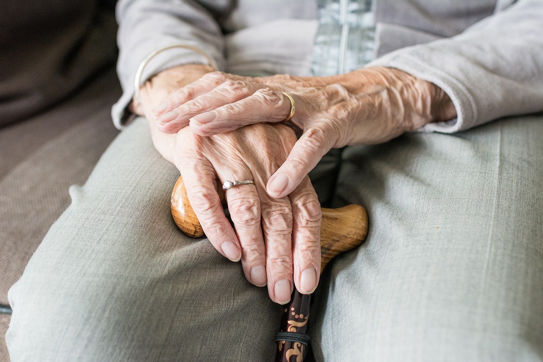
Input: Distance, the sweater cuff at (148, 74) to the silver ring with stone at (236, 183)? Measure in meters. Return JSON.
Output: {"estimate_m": 0.17}
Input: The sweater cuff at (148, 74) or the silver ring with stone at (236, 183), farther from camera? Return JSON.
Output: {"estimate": "sweater cuff"}
